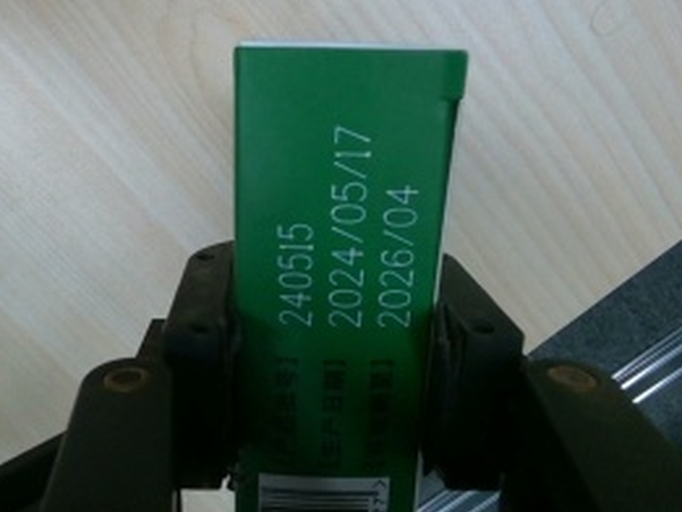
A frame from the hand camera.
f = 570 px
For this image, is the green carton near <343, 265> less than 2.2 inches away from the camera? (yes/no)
No

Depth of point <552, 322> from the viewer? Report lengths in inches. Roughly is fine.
Approx. 11 inches

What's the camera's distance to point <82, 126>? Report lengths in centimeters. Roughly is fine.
Approx. 22 centimeters

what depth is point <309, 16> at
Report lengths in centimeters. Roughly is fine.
Approx. 23 centimeters

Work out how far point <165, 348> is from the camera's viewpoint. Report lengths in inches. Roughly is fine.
Approx. 3 inches

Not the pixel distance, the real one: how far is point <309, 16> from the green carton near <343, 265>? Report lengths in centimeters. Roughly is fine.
Approx. 18 centimeters

